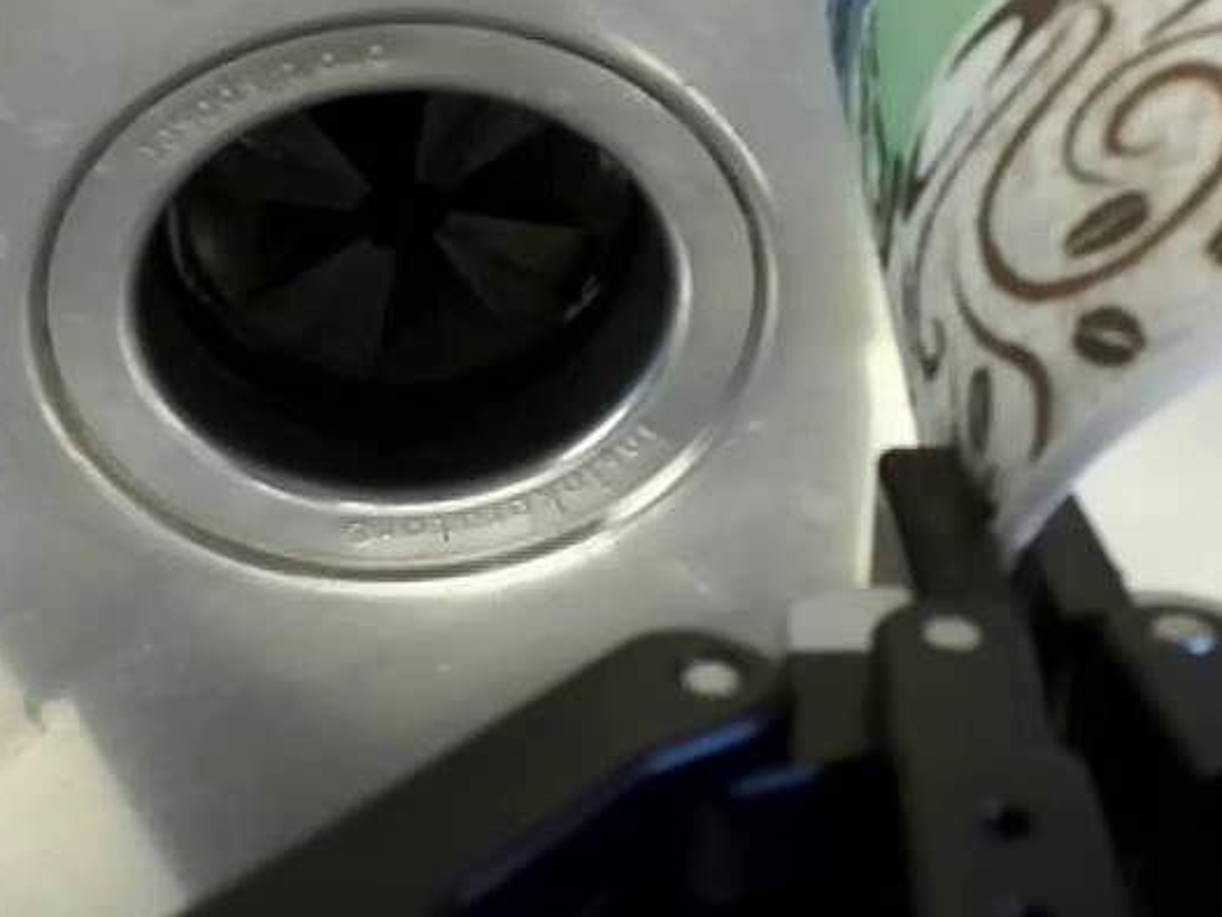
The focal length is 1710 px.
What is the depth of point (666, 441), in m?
0.309
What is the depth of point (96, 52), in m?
0.234
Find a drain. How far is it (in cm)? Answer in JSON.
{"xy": [406, 275], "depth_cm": 30.8}
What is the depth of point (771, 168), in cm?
26.9
